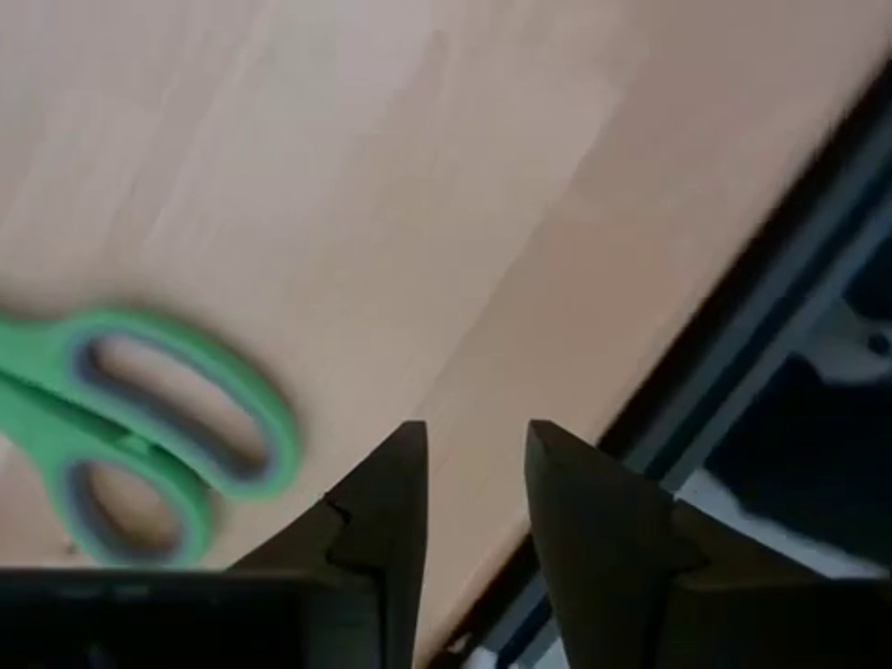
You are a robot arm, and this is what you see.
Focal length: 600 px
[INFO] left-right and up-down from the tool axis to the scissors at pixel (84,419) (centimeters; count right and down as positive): (-11, 3)
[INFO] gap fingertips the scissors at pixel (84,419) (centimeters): 13
